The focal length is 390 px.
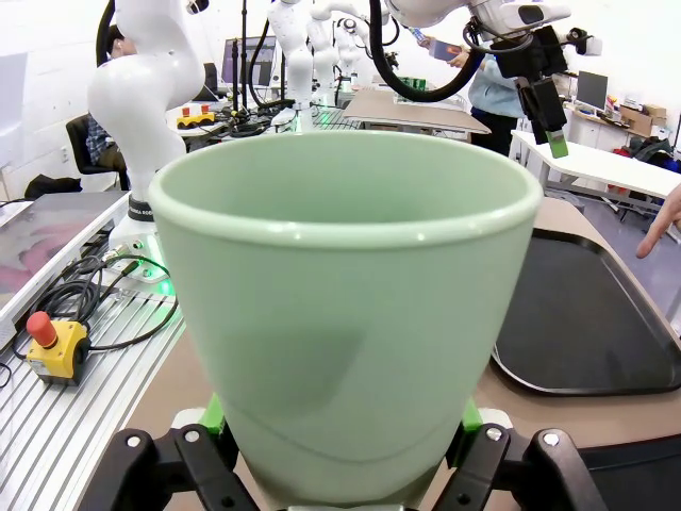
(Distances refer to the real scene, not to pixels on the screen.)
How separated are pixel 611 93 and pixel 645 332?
177.12 inches

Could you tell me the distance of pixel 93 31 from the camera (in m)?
2.250

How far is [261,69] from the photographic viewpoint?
2.219m

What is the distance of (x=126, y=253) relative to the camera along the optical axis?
61.5cm

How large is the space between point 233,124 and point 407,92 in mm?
1402

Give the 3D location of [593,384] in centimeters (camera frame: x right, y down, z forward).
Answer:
(24.4, 11.7, 30.3)

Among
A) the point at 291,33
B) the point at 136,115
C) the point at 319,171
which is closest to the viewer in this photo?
the point at 319,171

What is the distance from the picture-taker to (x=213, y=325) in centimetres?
6.4

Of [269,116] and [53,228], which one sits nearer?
[53,228]

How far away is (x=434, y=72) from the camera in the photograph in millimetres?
3210

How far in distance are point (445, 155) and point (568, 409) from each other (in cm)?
29.9

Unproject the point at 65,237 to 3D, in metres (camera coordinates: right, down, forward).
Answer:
(-0.589, -0.056, 0.665)

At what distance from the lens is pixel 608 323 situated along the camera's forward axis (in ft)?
1.255

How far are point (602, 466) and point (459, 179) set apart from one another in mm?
286

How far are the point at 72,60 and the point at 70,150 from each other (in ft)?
2.435

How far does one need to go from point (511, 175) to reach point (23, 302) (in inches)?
28.78

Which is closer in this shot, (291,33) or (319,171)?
(319,171)

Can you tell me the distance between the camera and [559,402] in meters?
0.292

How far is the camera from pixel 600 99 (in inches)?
112.44

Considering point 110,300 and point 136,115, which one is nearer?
point 136,115

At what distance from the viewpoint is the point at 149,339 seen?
0.538 meters

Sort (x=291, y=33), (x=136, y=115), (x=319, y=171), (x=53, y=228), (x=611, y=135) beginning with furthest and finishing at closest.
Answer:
(x=611, y=135) → (x=291, y=33) → (x=53, y=228) → (x=136, y=115) → (x=319, y=171)

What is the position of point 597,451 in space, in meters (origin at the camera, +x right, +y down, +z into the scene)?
(0.203, 0.149, 0.229)
